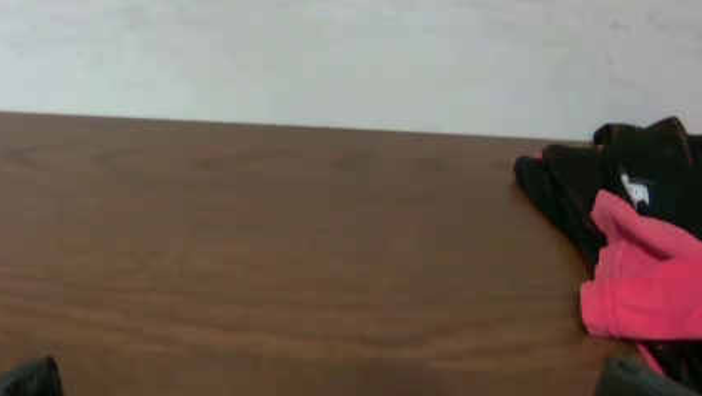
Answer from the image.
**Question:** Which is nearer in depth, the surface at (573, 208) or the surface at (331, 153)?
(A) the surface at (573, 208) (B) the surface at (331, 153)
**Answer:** (A) the surface at (573, 208)

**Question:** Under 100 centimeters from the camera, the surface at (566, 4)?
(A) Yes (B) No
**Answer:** (A) Yes

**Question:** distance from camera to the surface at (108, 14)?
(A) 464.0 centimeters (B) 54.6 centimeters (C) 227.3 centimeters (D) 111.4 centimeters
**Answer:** (B) 54.6 centimeters

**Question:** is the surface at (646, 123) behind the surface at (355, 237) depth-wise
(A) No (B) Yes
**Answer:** (B) Yes

